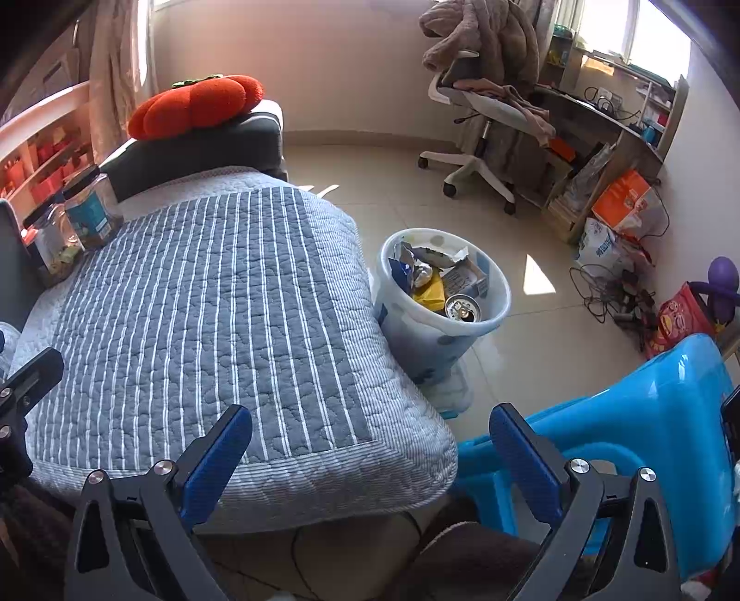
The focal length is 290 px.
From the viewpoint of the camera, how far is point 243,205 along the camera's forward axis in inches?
17.65

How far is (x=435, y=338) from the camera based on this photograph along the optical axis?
1.097 ft

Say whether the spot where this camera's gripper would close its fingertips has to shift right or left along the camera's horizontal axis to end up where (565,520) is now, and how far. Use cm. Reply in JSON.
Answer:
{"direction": "right", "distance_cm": 4.6}

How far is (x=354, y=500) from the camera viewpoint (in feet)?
0.818

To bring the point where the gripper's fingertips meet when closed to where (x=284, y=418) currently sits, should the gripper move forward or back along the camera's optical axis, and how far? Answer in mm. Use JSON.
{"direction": "forward", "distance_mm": 125}

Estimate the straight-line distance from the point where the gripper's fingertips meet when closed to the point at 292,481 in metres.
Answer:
0.162

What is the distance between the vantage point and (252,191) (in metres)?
0.482

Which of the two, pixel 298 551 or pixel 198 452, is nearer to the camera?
pixel 198 452

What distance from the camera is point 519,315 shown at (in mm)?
778

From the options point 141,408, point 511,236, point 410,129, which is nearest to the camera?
point 141,408

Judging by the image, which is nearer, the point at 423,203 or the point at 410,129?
the point at 423,203

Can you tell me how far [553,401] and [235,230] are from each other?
809 millimetres

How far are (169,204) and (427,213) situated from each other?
899mm

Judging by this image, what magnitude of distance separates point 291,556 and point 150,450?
324 mm

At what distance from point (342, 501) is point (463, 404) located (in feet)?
0.905

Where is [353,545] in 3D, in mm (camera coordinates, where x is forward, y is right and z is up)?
(388, -32, -386)

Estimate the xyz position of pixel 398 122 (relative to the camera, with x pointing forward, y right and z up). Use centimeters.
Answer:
(141.8, 16.6, 123.9)

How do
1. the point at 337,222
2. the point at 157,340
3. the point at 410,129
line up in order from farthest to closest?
the point at 410,129 → the point at 337,222 → the point at 157,340

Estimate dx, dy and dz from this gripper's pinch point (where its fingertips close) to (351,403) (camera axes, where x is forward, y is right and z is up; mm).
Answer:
(143, -21, -41)

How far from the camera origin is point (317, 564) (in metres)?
0.356

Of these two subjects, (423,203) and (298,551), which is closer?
(298,551)

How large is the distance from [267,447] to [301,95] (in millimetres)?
1706

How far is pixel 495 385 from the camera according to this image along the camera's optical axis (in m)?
0.623

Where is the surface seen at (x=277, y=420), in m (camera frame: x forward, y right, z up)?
(0.253, -0.090, -0.092)

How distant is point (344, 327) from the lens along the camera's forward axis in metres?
0.323

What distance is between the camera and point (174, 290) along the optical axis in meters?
0.327

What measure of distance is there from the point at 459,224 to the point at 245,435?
3.615 feet
